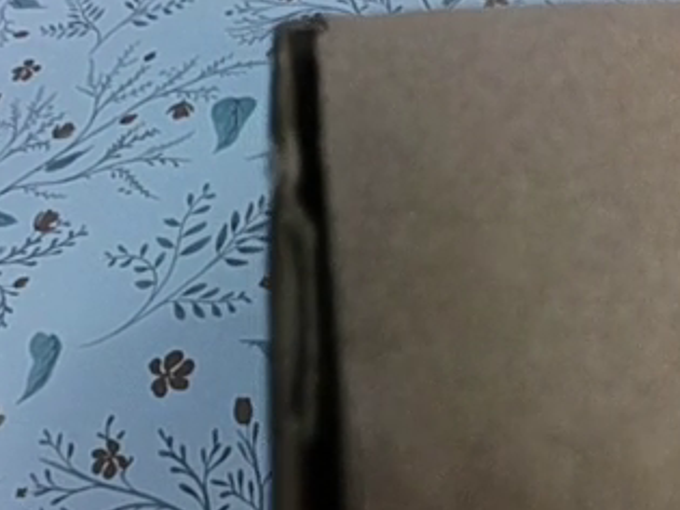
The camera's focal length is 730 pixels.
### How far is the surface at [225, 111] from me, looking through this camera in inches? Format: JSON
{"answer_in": 12.4}

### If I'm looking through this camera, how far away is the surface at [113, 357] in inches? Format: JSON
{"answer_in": 9.7}

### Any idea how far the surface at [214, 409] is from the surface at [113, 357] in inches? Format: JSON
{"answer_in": 1.7}

